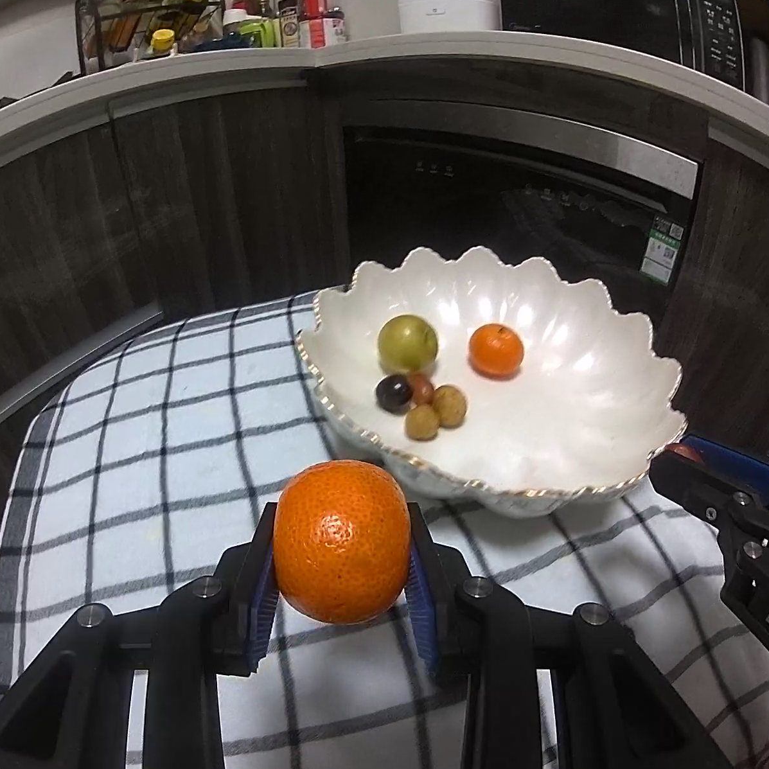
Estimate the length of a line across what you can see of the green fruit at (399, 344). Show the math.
Physical size ≈ 4.7 cm
Edges: (378, 344), (437, 344)
Apparent size = 437 − 378 = 59 px
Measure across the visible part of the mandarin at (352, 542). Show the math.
Physical size ≈ 3.4 cm
Edges: (273, 542), (409, 542)
Apparent size = 409 − 273 = 136 px
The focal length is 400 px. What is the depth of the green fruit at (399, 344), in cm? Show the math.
Distance from the camera = focal length × physical size / apparent size = 400 × 4.7 / 59 = 31.9 cm
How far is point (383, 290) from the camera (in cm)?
34.3
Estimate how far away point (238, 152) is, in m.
0.533
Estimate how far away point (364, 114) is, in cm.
54.3
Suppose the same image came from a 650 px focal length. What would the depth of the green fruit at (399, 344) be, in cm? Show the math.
Distance from the camera = focal length × physical size / apparent size = 650 × 4.7 / 59 = 51.8 cm
